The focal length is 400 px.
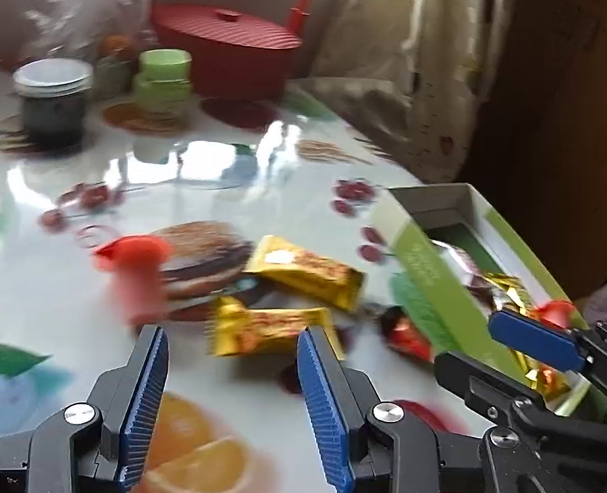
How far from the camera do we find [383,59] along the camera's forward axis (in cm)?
78.3

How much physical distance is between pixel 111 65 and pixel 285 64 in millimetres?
226

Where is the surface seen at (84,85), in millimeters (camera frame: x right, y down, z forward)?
(-187, -142, 291)

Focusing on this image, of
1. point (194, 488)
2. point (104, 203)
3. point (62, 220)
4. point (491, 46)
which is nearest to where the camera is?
point (194, 488)

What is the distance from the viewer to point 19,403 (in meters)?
0.151

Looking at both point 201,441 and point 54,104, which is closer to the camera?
point 201,441

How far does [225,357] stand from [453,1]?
0.775 meters

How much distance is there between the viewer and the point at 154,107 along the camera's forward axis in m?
0.368

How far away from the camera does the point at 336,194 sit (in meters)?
0.381

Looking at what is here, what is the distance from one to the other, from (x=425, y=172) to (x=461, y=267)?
19.23 inches

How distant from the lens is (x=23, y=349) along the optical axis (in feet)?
0.562

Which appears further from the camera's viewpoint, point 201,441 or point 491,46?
point 491,46

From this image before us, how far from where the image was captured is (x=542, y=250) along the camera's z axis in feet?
3.136

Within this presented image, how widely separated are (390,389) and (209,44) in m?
0.398

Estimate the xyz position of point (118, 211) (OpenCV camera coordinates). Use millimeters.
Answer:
(-134, -25, 269)

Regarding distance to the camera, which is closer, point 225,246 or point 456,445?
point 456,445

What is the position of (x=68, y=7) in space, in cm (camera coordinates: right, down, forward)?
(-22.7, -24.5, 29.9)

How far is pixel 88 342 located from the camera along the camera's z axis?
19.2 centimetres

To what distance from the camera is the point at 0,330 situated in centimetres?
17.1

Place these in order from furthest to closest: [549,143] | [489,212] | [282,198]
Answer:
[549,143], [489,212], [282,198]

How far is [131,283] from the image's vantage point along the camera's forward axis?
0.200 m

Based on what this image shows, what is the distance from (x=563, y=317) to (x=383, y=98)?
55.1cm

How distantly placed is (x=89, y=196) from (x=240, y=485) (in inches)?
8.96
